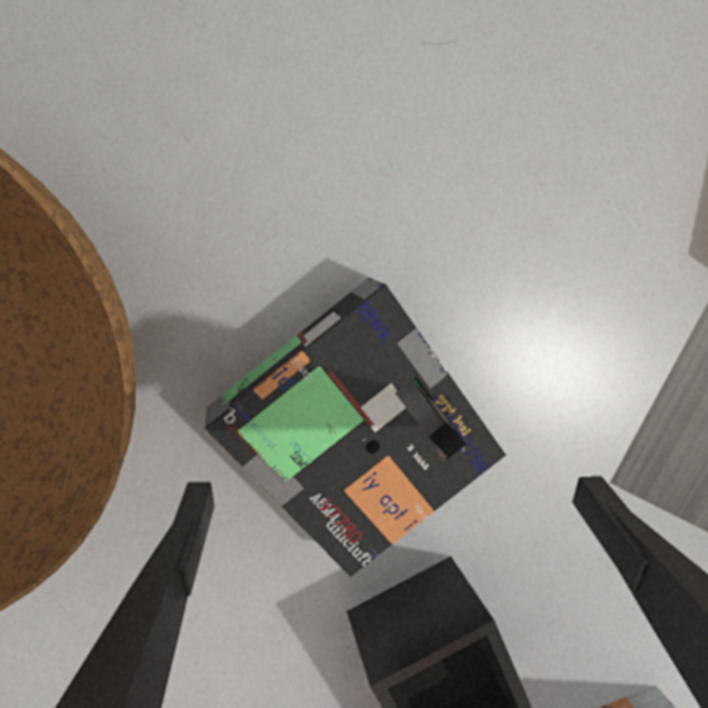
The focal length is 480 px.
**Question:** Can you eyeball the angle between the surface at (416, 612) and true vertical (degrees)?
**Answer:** approximately 0°

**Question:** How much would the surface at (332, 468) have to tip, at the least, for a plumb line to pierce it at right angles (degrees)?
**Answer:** approximately 0°

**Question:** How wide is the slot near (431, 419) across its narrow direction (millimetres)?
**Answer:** approximately 9 millimeters

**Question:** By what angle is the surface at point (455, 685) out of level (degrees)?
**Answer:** approximately 0°

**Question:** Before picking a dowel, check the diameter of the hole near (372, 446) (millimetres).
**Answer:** approximately 5 millimeters

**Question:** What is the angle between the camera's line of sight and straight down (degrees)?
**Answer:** approximately 22°

